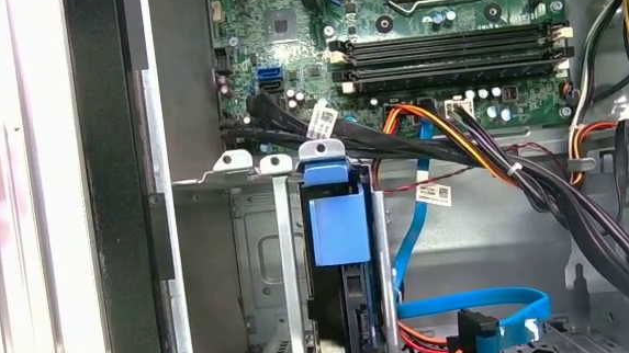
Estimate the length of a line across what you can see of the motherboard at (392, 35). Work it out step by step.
True span ≈ 24.1 cm
Opposite edges: (212, 35), (571, 35)
Apparent span = 571 − 212 = 359 px
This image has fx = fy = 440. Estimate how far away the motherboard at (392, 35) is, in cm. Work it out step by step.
Depth = focal length × true span ÷ apparent span = 440 × 24.1 ÷ 359 = 29.5 cm
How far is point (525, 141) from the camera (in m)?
0.307
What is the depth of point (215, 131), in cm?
28.5
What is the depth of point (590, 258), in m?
0.207
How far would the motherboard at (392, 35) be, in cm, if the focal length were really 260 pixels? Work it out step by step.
Depth = focal length × true span ÷ apparent span = 260 × 24.1 ÷ 359 = 17.5 cm
